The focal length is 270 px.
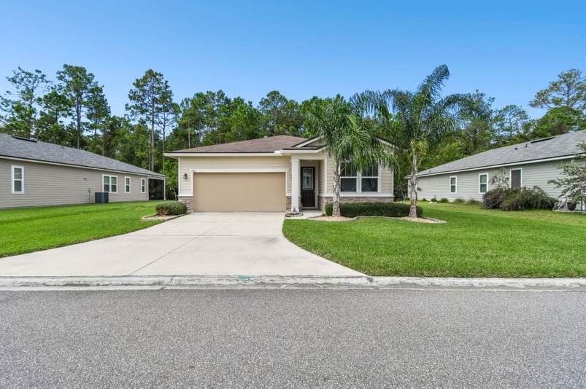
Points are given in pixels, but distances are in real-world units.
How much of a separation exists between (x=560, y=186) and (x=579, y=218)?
3774 mm

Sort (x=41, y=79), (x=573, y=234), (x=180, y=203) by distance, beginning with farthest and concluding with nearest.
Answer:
(x=41, y=79)
(x=180, y=203)
(x=573, y=234)

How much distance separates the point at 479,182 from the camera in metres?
19.4

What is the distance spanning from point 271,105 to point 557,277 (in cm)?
3420

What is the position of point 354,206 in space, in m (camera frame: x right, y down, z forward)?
(2.55, 0.50, 11.15)

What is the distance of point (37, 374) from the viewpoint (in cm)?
199

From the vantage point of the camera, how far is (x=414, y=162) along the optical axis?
1052 cm

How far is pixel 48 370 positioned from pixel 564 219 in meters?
15.5

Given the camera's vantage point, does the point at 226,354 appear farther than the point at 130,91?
No

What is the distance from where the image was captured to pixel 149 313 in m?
3.04

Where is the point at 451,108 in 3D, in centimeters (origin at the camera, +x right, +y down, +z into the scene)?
(594, -322, 1012)

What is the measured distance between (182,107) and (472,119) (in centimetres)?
3353

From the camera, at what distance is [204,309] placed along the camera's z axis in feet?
10.3

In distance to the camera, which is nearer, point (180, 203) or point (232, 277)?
point (232, 277)

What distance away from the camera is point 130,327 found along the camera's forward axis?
2.73 metres

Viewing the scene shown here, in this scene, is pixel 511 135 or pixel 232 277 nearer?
pixel 232 277

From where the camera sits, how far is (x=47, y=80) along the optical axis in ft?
112

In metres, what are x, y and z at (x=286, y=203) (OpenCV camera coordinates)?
(-0.34, 0.47, 13.59)

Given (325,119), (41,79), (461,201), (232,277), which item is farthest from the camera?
(41,79)

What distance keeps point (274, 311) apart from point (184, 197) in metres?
11.7

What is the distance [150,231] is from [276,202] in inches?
257

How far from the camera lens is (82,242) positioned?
662cm

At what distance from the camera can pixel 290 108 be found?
3442 cm
